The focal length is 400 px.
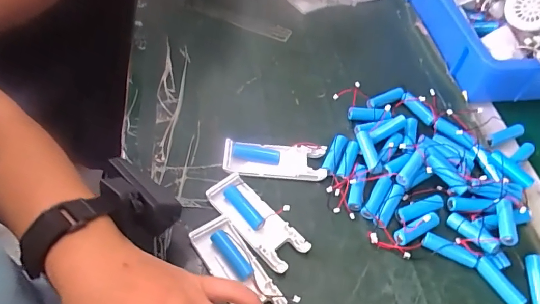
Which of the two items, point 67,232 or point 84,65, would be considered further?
point 84,65

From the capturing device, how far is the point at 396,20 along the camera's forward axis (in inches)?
23.19

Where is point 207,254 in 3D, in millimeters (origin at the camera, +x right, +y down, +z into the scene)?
(-56, 91, 358)

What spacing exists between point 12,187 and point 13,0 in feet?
1.41

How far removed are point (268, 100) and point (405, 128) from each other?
0.528 ft

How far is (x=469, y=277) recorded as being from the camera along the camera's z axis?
0.37 m

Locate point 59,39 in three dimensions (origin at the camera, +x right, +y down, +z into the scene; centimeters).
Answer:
(-32.7, -17.4, 63.9)

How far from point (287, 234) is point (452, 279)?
0.514 feet

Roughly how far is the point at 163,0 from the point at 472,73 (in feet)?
1.37

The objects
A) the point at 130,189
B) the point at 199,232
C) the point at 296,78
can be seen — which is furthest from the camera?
the point at 296,78

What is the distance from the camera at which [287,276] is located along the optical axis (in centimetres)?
35.1

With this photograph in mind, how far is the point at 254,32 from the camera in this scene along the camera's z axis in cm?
56.2

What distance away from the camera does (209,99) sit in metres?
0.48

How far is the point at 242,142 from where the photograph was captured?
16.95 inches

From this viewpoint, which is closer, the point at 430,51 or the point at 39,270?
the point at 39,270

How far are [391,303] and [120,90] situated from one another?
0.56 m

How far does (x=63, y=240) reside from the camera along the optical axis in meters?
0.27

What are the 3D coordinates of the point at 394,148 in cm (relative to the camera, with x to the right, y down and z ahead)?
(13.4, -0.4, 43.0)

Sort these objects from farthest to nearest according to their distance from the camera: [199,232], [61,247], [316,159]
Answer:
[316,159] > [199,232] > [61,247]

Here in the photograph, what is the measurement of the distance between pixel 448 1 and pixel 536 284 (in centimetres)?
34.0

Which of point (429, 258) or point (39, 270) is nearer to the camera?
point (39, 270)

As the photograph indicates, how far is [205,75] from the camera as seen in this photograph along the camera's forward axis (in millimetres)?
500

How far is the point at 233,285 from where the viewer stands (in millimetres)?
297
